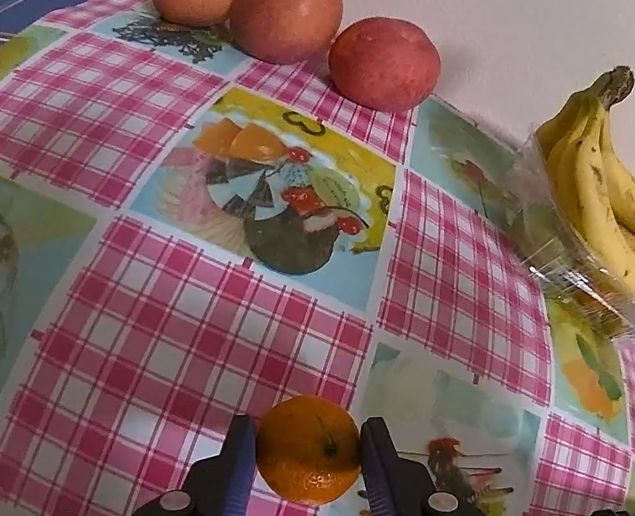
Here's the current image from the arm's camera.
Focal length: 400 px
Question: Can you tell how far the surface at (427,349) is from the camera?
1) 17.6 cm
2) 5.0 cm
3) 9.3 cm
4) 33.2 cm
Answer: 1)

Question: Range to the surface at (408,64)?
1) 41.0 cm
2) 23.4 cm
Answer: 2)

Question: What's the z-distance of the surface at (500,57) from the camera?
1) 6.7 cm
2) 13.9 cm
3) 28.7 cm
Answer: 3)

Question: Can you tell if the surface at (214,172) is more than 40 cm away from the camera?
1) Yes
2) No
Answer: 2)

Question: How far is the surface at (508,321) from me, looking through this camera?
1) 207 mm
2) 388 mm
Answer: 1)

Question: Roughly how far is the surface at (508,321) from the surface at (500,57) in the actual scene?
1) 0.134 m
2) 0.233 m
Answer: 2)

